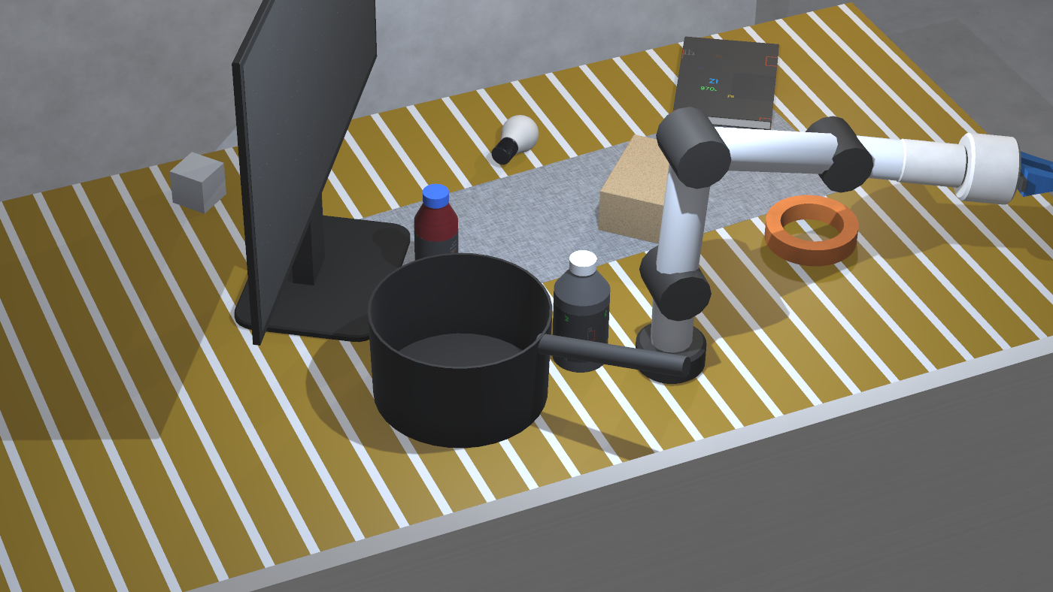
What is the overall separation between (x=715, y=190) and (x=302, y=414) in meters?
0.640

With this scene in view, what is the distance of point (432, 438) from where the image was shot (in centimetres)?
260.3

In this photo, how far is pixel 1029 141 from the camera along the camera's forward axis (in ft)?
13.868

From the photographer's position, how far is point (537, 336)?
2.578 meters

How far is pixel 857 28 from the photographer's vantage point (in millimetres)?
3281

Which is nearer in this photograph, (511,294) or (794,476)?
(794,476)

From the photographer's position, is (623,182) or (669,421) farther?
(623,182)

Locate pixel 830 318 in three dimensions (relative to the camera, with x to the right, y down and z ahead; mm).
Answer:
(351, 26, 2789)

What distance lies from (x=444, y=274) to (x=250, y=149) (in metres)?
0.378

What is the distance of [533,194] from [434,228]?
24.8 cm

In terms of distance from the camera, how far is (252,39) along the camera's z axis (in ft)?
7.724

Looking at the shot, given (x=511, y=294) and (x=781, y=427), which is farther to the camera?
(x=511, y=294)

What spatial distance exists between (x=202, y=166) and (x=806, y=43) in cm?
85.3

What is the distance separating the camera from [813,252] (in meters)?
2.853

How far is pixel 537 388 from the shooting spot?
8.583 ft

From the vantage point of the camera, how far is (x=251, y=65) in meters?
2.361

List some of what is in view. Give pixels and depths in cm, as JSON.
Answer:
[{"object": "pot", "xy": [468, 331], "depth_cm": 275.1}, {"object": "cube", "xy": [198, 182], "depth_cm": 290.7}]

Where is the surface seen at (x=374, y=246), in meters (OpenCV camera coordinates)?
(-0.181, -0.059, 2.870)
